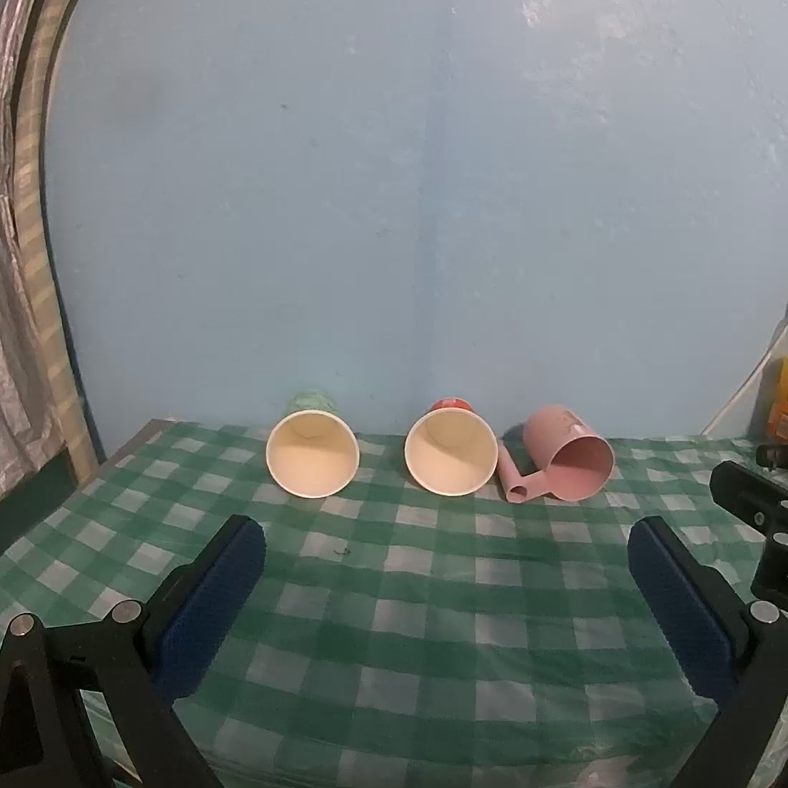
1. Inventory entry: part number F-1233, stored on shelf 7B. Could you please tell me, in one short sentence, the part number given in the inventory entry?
The part number is F-1233.
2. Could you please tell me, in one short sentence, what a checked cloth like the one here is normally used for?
It is normally used to cover and protect a table.
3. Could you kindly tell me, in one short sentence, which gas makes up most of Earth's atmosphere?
Nitrogen makes up most of Earth's atmosphere.
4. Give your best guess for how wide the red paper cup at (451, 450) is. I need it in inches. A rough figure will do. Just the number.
4
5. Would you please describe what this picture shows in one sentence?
Two paper cups and a pink cup with a handle lie on their sides on a green and white checked cloth in front of a light blue wall, with the jaws of a black gripper in the foreground.
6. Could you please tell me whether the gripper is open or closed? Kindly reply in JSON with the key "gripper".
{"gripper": "open"}
